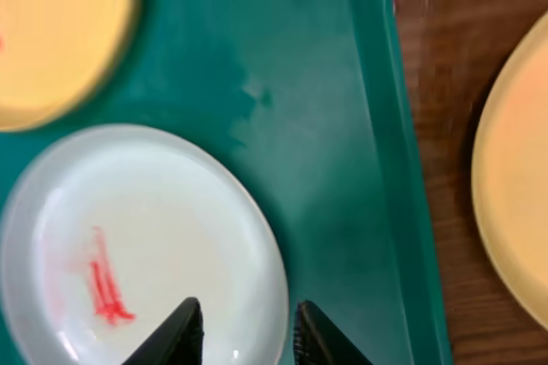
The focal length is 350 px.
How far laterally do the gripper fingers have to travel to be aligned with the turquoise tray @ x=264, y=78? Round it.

1 cm right

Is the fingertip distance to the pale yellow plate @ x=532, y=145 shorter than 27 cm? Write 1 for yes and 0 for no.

1

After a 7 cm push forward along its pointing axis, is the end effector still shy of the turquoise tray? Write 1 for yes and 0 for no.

1

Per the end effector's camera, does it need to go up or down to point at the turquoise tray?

up

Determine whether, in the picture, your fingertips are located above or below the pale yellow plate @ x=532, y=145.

below

